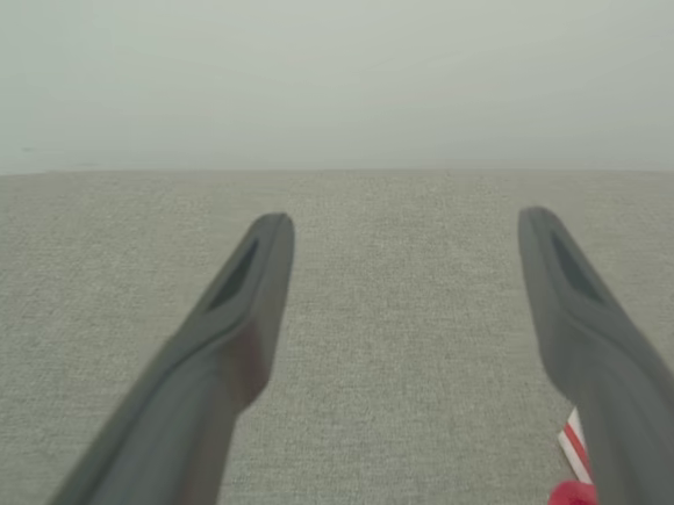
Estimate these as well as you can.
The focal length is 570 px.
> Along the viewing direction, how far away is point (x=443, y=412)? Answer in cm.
roughly 26.9 centimeters
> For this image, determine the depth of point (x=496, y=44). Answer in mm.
roughly 566 millimeters
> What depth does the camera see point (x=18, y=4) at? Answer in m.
roughly 0.592 meters
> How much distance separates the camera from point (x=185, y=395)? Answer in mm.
roughly 71 millimeters
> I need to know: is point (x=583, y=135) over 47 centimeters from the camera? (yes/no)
yes
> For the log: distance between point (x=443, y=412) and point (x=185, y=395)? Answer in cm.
roughly 21.6 centimeters
